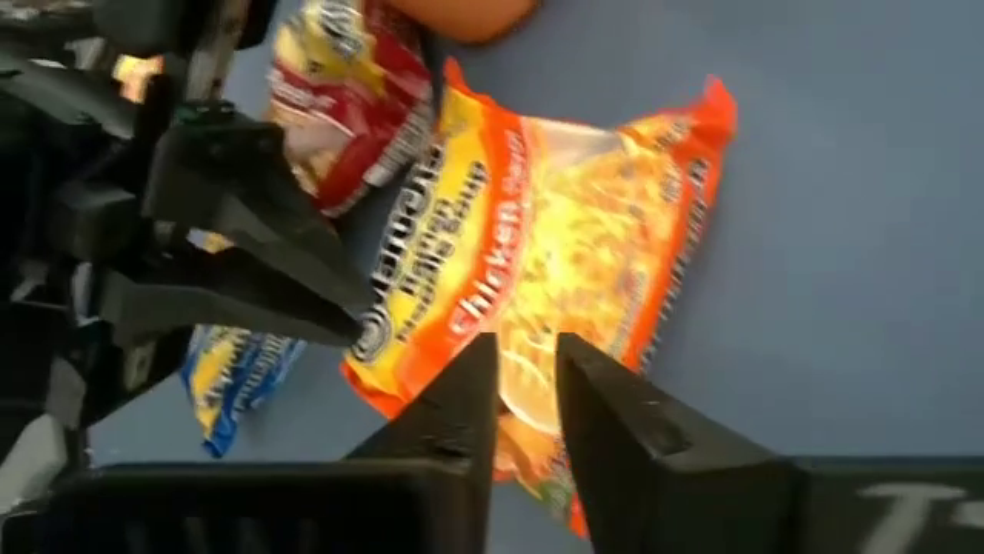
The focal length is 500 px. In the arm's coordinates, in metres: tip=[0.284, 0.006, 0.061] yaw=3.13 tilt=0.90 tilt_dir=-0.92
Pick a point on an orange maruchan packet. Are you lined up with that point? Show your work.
Orange maruchan packet: at (545, 230)
Where the gripper would land, going straight down: (643, 381)
Error right in the image: about -0.013 m
Error up in the image: about 0.043 m
Image right, in the arm's axes = (cos(yaw), sin(yaw)) = (cos(3.13), sin(3.13)) = (-1.000, 0.012)
Image up, in the arm's axes = (-sin(yaw), cos(yaw)) = (-0.012, -1.000)
Move = error right * image right + error up * image up = -0.013 * (-1.000, 0.012) + 0.043 * (-0.012, -1.000) = (0.012, -0.043) m
Goal = tip + move = (0.284, 0.006) + (0.012, -0.043) = (0.296, -0.037) m
Length of the move = sqrt(0.012^2 + (-0.043)^2) = 0.045 m
Lined up (within 0.02 m)? 0.045 >= 0.02, so no
